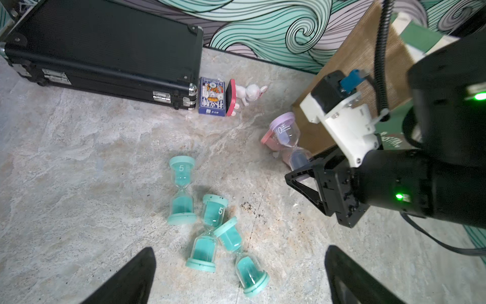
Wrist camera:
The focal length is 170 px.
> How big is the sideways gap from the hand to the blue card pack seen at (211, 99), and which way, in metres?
That's 0.06 metres left.
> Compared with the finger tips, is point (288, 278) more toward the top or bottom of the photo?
Point (288, 278) is nearer the bottom of the photo than the finger tips.
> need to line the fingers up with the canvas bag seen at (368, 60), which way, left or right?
Hmm, right.
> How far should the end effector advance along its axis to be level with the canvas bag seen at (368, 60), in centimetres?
I'd say 25 centimetres.
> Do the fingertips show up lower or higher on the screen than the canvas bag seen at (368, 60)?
The fingertips are lower in the picture.
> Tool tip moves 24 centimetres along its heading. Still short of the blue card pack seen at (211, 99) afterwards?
Yes
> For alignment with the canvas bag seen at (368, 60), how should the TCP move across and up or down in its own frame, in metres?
The gripper should go 0.21 metres right and 0.09 metres up.
